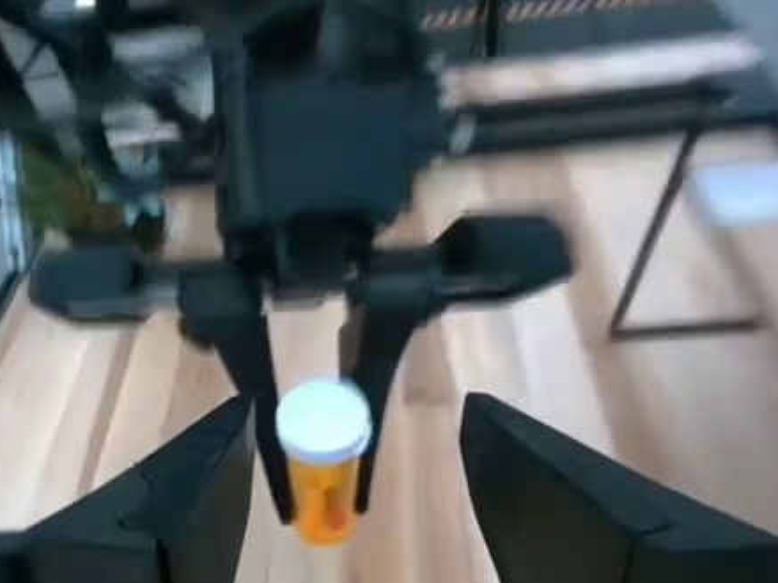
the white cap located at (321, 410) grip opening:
2.6 cm.
